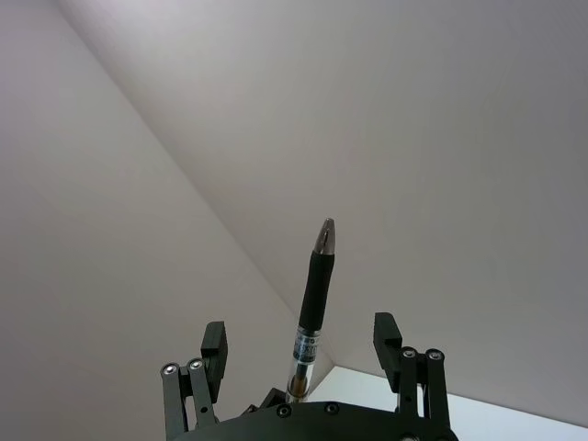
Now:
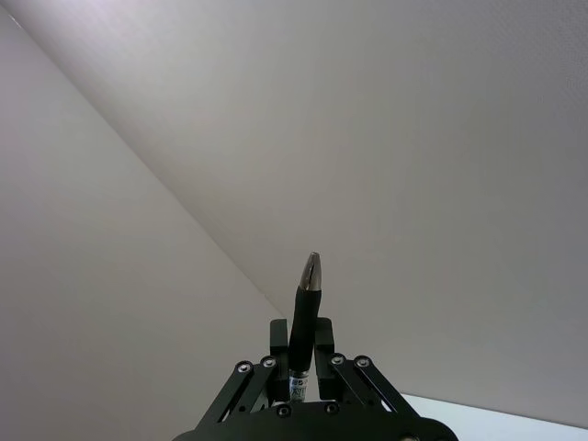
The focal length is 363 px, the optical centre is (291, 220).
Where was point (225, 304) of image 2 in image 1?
[227, 281]
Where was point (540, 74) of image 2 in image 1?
[552, 91]
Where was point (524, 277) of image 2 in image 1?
[517, 276]
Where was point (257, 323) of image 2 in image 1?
[257, 302]
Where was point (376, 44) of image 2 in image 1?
[402, 47]
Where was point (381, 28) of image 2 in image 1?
[409, 32]
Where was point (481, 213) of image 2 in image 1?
[484, 214]
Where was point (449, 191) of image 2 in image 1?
[456, 191]
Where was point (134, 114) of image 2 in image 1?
[154, 88]
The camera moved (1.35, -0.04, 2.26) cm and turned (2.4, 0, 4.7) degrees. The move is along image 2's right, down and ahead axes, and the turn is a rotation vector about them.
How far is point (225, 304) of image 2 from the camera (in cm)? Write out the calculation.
Match in image 1: (227, 281)
Lens distortion: small
Without the rotation = (227, 281) rotated by (-2.4, 0, -4.7) degrees = (232, 302)
Disparity in x = 232 − 225 = 7 px, too small to triangulate
Estimated depth ≈ 80.8 cm
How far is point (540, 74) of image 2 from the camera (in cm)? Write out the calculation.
Match in image 1: (552, 91)
Lens distortion: small
Without the rotation = (552, 91) rotated by (-2.4, 0, -4.7) degrees = (537, 87)
Disparity in y = 87 − 74 = 13 px
Pixels from centre = 87 − 220 = -133 px
Depth = (focal length × move down − pixels from centre × move ahead) / disparity = (363 × (-0.04) − (-133) × 2.26) / 13 = (-14.52 − (-300.58)) / 13 = 286.06 / 13 = 22.0 cm
